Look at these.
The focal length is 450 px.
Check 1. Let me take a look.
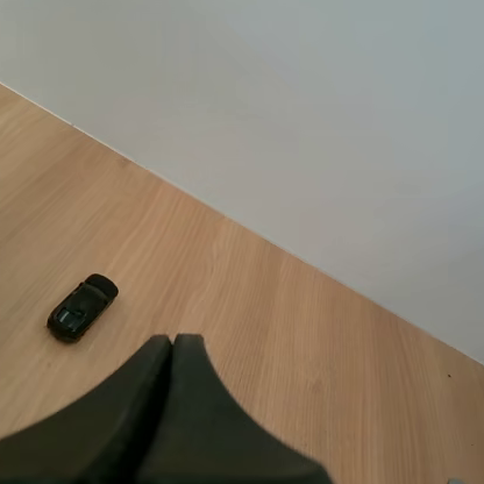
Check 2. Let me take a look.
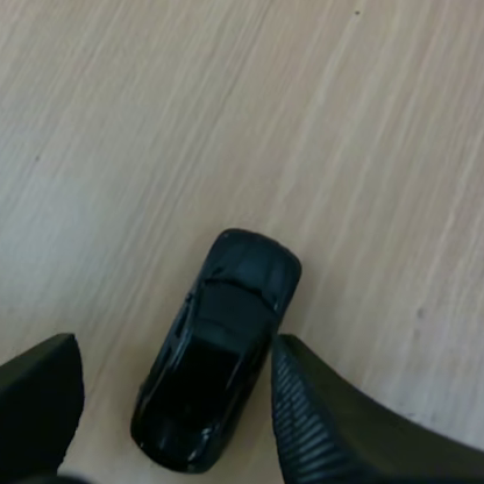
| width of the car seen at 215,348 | 2.7 cm |
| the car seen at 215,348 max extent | 6.8 cm |
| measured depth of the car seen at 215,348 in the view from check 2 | 12.0 cm |
